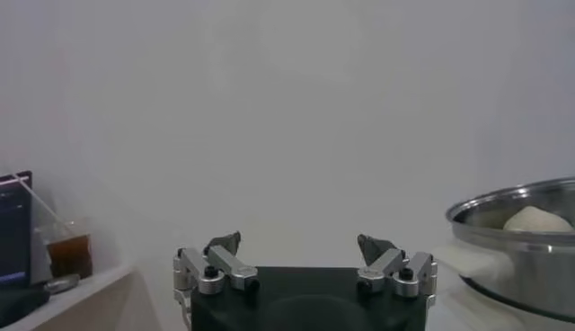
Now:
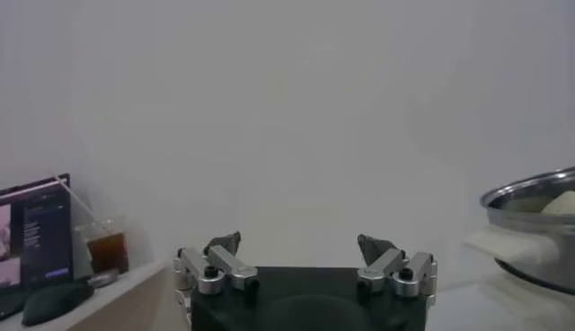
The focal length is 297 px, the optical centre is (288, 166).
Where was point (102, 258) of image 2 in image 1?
[65, 261]
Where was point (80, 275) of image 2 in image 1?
[37, 280]
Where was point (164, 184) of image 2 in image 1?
[135, 186]
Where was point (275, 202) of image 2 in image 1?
[248, 208]
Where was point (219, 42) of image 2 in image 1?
[197, 43]
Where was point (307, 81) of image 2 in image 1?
[285, 87]
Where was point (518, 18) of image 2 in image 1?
[490, 37]
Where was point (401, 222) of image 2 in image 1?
[373, 231]
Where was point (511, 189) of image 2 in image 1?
[476, 203]
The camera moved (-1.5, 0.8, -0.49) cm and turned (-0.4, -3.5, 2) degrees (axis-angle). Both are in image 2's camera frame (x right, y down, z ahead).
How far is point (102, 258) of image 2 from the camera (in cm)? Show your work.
Match in image 1: (65, 261)
Lens distortion: small
Without the rotation = (65, 261) rotated by (0.4, 3.5, -2) degrees = (96, 262)
Shift in x = 96 - 102 = -6 px, too small to triangulate
Depth ~ 62.0 cm
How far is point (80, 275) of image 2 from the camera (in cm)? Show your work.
Match in image 1: (37, 280)
Lens distortion: small
Without the rotation = (37, 280) rotated by (0.4, 3.5, -2) degrees = (71, 280)
Shift in x = 71 - 80 = -9 px, too small to triangulate
Depth ~ 65.9 cm
